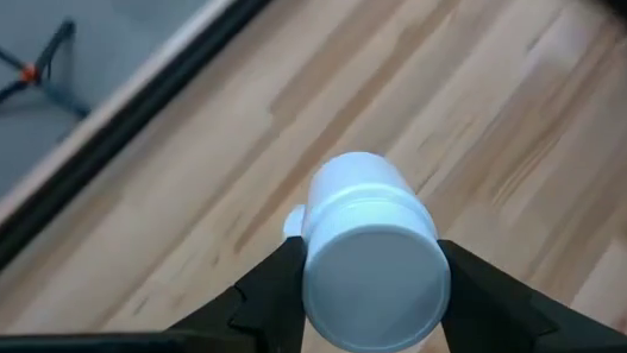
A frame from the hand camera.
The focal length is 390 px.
What's the depth of pixel (490, 196) in this frame?
36.2 cm
What's the range from the camera to pixel (576, 45)?
39.9 cm
What is the Euclidean distance between pixel (321, 232) and pixel (581, 138)?
39.7 cm
How much is the distance from pixel (490, 196) to pixel (587, 74)?
17.9 cm
From pixel (80, 214), how far is pixel (278, 210)?
17.4 cm
